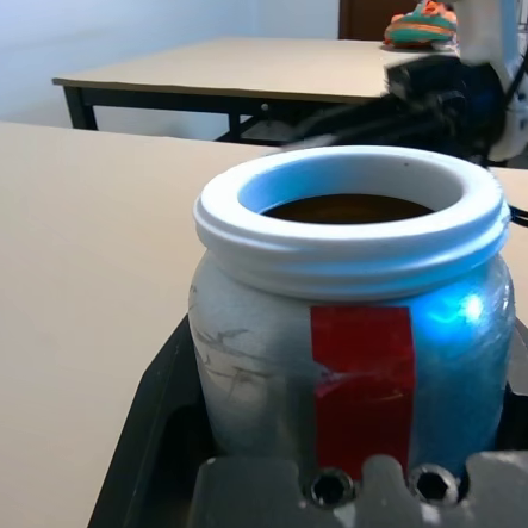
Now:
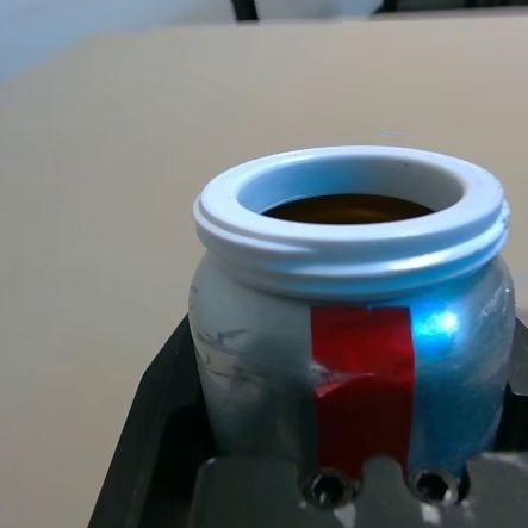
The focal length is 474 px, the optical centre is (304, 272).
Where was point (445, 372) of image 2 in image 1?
on the gripper
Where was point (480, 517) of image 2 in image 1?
on the gripper
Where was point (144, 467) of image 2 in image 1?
on the gripper
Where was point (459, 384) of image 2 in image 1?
on the gripper
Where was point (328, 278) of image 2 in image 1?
moved
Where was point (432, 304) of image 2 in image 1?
moved
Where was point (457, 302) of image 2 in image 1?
moved
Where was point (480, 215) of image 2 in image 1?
on the gripper
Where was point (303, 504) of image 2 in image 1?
on the gripper
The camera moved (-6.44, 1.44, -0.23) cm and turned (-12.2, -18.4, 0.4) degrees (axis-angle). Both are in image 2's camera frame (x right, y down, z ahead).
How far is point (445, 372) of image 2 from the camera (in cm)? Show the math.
Match in image 1: it moves with the camera, so can't triangulate
Depth by eye ≈ 6.9 cm
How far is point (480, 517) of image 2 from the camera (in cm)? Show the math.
Match in image 1: it moves with the camera, so can't triangulate
Depth by eye ≈ 5.6 cm
